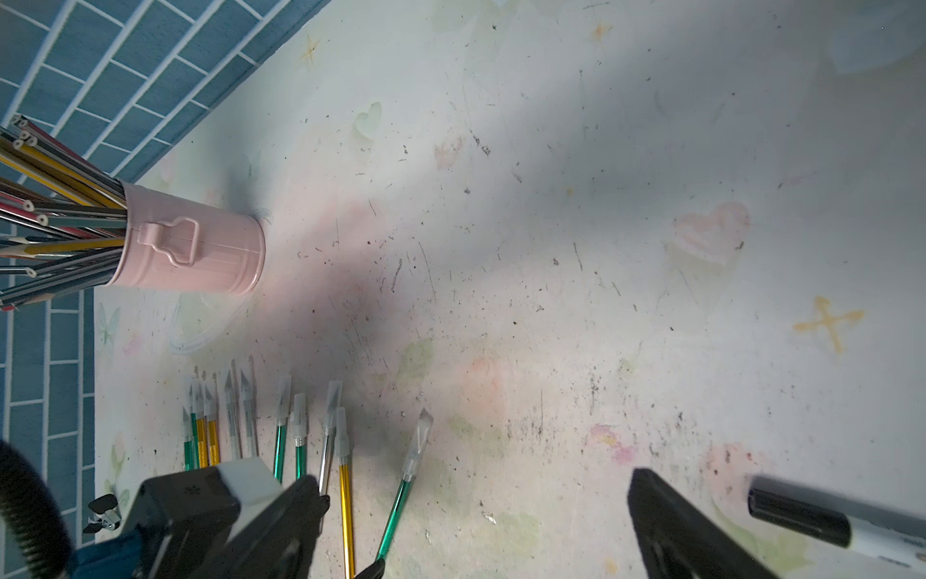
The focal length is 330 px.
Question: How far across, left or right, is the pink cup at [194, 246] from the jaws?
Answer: Left by 10.6 in

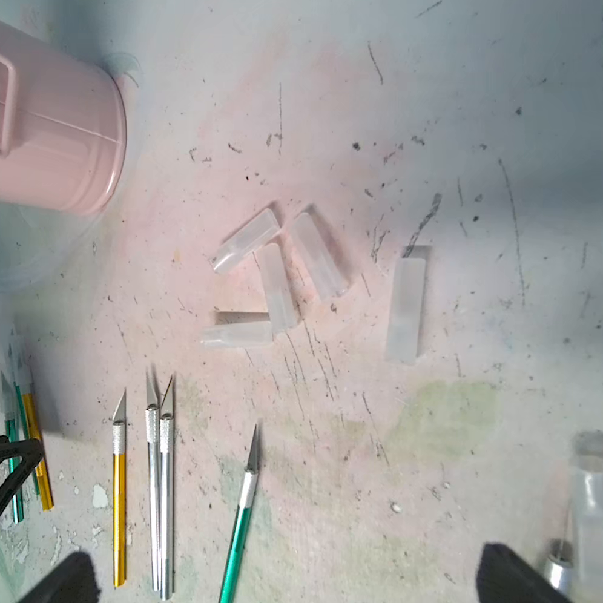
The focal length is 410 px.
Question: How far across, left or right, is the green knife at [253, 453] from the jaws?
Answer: Left by 0.5 in

